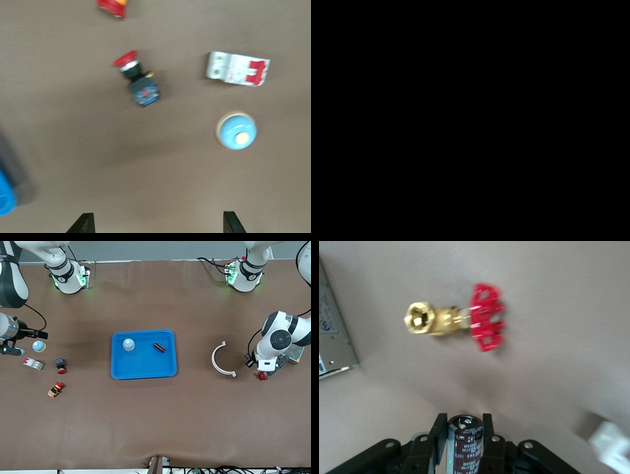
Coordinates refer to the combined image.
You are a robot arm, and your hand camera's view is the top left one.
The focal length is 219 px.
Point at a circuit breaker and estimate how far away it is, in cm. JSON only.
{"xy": [237, 69], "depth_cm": 27.9}
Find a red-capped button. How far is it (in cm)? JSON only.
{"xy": [138, 81], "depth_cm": 31.5}
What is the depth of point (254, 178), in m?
0.423
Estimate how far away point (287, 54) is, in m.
0.335
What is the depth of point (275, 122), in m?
0.379
